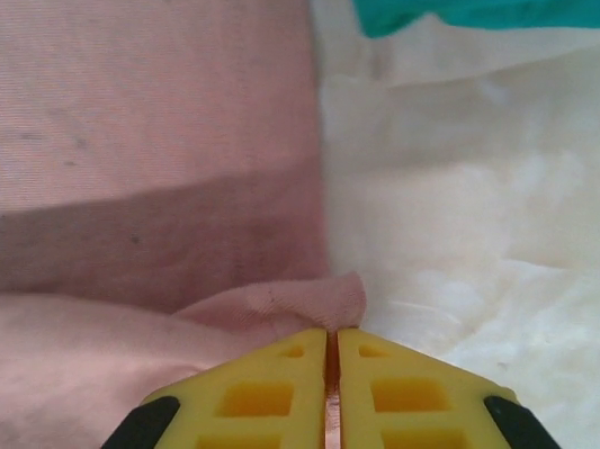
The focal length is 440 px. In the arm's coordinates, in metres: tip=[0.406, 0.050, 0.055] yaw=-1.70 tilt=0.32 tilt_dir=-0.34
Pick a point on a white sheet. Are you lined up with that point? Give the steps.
White sheet: pixel (508, 172)
Spot straight below the gripper: (326, 306)
Gap right in the picture ≈ 0.059 m
Gap up in the picture ≈ 0.032 m
Picture right, in the arm's axes = (cos(yaw), sin(yaw)) = (cos(-1.70), sin(-1.70)) = (-0.129, -0.992)
Picture up, in the arm's axes = (-sin(yaw), cos(yaw)) = (0.992, -0.129)
Move = gap right × picture right + gap up × picture up = 0.059 × (-0.129, -0.992) + 0.032 × (0.992, -0.129) = (0.024, -0.063) m
Target = tip + move = (0.406, 0.050) + (0.024, -0.063) = (0.430, -0.013) m
Distance to move = √(0.024² + (-0.063)²) = 0.067 m
Lined up (within 0.02 m)? 0.067 ≥ 0.02, so no
